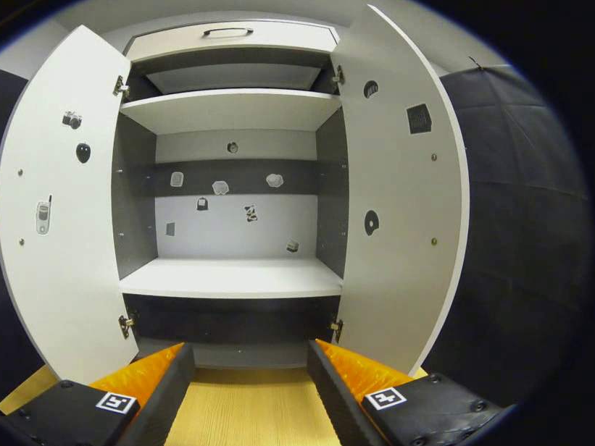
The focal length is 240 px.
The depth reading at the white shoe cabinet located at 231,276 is 48.4 cm.
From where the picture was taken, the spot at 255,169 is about 66.2 cm away.
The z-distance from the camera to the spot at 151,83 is 48.1 cm.
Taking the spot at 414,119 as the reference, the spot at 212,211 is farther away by 41.2 cm.
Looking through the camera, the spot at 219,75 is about 53.6 cm away.
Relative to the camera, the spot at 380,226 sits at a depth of 33.7 cm.
